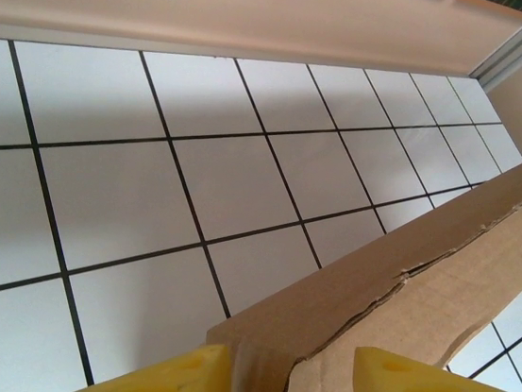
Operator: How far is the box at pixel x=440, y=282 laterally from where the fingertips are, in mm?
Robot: Should be 62 mm right.
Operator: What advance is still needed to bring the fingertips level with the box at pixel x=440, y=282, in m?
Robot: It's 0.060 m.
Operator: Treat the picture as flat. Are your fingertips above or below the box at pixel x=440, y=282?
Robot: In the picture, the fingertips are below the box at pixel x=440, y=282.
